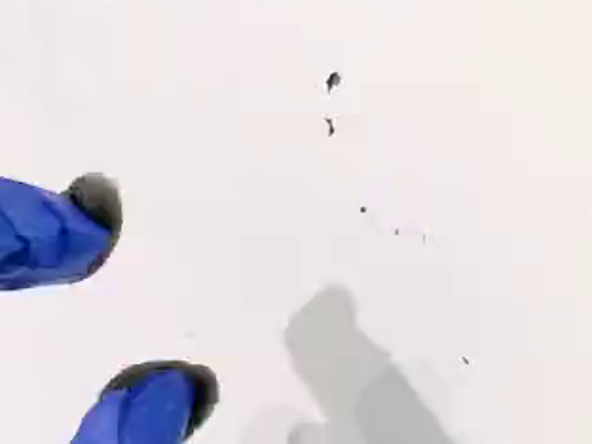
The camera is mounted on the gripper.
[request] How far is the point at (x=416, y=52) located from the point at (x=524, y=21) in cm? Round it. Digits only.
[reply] 2
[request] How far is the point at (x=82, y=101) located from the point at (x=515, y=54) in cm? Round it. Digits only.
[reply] 18
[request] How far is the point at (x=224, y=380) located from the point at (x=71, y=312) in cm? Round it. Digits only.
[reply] 9
